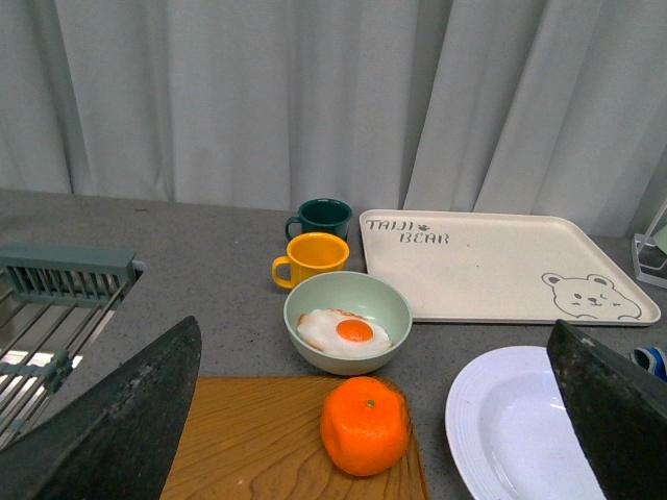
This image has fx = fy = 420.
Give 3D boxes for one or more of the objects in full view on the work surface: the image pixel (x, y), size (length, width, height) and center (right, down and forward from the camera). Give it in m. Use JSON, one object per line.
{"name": "light green bowl", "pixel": [374, 299], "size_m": [0.131, 0.129, 0.056], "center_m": [0.016, 0.089, 0.454]}

